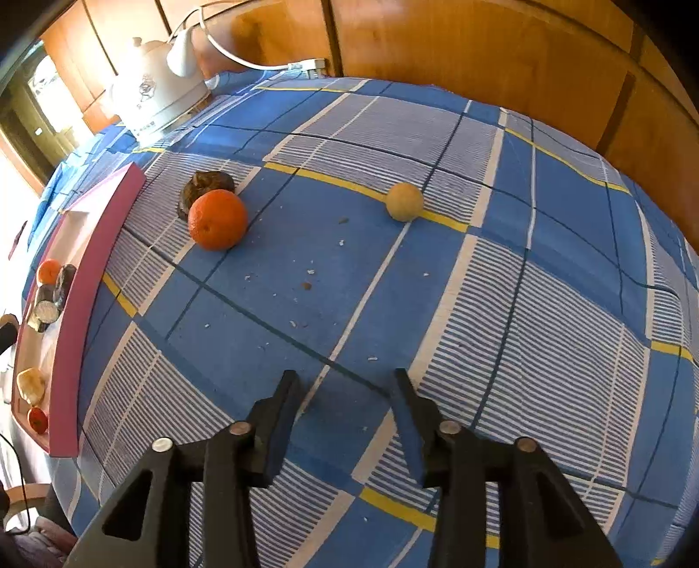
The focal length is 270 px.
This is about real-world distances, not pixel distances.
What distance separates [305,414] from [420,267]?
0.320 ft

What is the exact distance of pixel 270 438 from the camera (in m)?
0.07

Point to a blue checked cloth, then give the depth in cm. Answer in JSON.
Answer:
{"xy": [480, 271], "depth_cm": 13.7}

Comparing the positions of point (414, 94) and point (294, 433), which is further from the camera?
point (414, 94)

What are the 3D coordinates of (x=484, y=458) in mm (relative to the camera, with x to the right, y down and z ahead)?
(44, 48, 66)

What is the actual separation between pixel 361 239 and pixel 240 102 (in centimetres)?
30.1

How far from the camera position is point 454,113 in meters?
0.20

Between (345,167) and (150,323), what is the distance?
0.583 ft

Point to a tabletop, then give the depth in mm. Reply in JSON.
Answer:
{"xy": [546, 306], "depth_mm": 124}

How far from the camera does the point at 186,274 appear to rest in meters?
0.16

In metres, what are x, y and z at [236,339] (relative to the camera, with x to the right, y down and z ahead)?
(-0.058, 0.018, 0.138)

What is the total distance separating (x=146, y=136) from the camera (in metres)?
0.27

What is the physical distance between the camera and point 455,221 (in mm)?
152

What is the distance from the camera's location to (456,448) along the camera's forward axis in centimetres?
6.8

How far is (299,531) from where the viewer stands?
93 mm

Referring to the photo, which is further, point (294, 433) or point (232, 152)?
point (232, 152)

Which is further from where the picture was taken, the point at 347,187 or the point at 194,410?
the point at 347,187

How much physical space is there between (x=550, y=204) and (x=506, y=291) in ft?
0.33

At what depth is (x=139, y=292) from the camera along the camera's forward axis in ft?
0.52
